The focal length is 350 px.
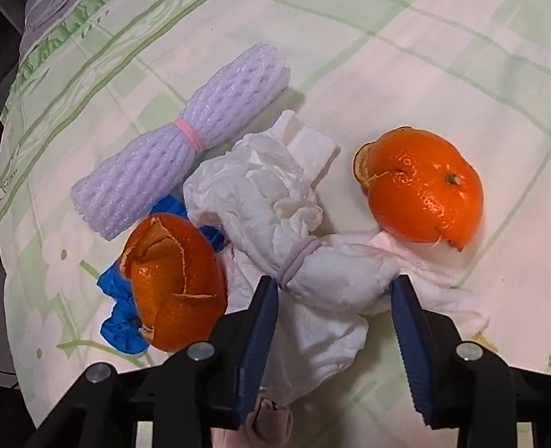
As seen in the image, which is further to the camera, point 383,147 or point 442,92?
point 442,92

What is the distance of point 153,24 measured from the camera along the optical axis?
0.35m

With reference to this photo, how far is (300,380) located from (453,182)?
0.320ft

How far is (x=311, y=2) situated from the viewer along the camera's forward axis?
25.9 centimetres

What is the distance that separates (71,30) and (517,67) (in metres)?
0.70

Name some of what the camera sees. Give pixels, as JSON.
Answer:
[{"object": "lilac foam net", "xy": [181, 149]}]

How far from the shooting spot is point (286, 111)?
0.19 m

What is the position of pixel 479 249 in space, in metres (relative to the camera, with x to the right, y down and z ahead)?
(0.093, 0.014, 0.143)

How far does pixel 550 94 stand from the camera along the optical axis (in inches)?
5.91

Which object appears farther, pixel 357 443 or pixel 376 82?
pixel 376 82

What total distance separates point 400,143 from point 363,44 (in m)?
0.12

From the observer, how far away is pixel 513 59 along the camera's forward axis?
16.7 cm

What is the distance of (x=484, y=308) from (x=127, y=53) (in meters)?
0.41

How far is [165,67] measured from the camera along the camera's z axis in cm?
29.6

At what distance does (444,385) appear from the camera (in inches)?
2.58

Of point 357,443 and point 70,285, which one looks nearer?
point 357,443

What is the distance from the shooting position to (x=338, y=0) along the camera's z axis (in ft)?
0.81

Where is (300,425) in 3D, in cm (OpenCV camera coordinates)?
(0.8, 9.2, 14.1)
